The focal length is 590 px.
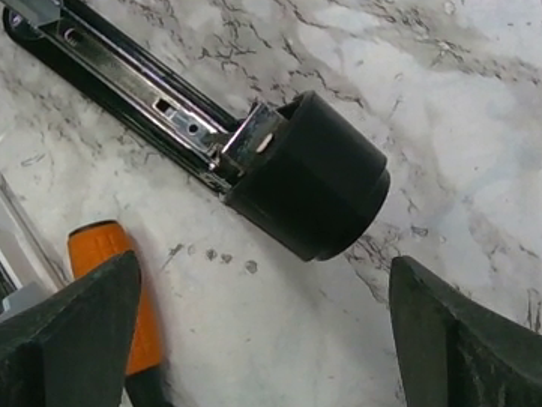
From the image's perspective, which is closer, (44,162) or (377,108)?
(377,108)

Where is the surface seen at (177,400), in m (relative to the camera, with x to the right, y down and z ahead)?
(-0.039, 0.084, 0.252)

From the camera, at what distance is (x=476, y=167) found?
247 mm

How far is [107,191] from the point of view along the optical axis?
275mm

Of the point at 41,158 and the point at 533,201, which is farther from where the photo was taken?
the point at 41,158

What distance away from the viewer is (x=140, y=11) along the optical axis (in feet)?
0.948

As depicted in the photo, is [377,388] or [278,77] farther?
[278,77]

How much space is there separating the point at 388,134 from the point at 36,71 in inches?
6.90

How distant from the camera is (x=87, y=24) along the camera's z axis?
0.263m

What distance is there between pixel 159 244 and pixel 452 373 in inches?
7.47

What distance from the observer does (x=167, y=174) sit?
10.67 inches

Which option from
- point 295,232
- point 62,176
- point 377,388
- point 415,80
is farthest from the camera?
point 62,176

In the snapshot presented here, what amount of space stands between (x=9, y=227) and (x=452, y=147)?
200 millimetres

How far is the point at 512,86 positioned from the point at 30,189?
22.5 centimetres

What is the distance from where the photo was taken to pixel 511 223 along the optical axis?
9.48 inches

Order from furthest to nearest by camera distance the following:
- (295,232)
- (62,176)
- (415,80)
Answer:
(62,176)
(415,80)
(295,232)

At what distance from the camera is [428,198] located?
0.248 metres

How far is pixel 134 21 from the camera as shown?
0.288 meters

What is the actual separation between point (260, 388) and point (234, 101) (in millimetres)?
127

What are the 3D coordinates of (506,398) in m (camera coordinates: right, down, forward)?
(0.029, 0.024, 0.071)

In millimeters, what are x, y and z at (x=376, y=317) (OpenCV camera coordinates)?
(44, 47, 244)

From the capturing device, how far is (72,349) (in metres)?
0.107

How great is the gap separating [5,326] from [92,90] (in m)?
0.191
